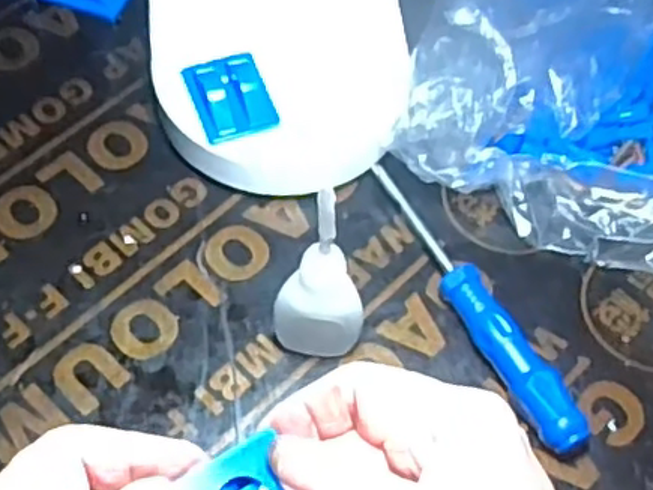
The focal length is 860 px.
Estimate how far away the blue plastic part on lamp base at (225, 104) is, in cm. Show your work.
Endpoints: (216, 58), (245, 137)
Actual size ~ 3.8 cm
Size in the image = sqrt((245 - 216)**2 + (137 - 58)**2) = 84 px
Distance = focal length * actual size / size in the image = 860 * 3.8 / 84 = 38.9 cm
